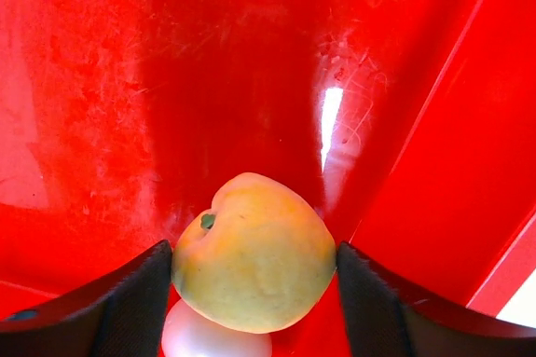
Could a parallel gripper set to 0.02 metres close around the round yellow fruit? Reply YES or NO.
NO
For this image, determine the depth of the round yellow fruit. Answer in metres.
0.130 metres
